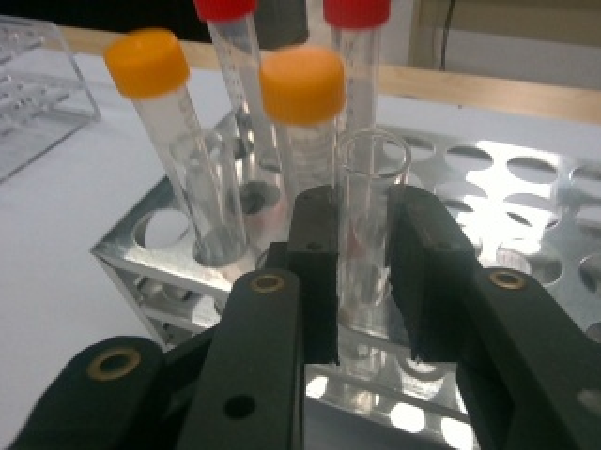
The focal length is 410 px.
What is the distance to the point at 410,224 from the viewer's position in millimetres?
85

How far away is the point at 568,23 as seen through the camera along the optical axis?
116.8 cm

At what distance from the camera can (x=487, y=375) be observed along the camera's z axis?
0.07m

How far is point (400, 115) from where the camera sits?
31.7 cm

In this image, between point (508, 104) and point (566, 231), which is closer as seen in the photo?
point (566, 231)

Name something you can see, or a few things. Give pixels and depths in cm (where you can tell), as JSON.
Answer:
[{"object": "clear uncapped tube", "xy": [369, 169]}, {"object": "metal rack", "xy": [594, 233], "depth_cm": 12.3}]

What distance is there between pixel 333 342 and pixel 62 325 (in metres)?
0.18

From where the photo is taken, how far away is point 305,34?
6.483 feet

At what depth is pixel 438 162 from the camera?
0.506ft

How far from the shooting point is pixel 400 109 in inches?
12.73

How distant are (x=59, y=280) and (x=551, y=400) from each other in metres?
0.24

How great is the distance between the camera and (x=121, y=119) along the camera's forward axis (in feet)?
1.13

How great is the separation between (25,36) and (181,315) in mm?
259

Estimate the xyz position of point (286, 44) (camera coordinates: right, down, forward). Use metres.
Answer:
(-0.059, -0.810, 1.830)

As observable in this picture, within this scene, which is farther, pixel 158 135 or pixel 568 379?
pixel 158 135

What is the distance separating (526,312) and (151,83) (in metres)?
0.11

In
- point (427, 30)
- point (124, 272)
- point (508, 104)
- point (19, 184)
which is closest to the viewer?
point (124, 272)

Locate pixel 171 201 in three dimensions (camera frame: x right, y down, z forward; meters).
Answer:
(-0.046, -0.009, 0.152)
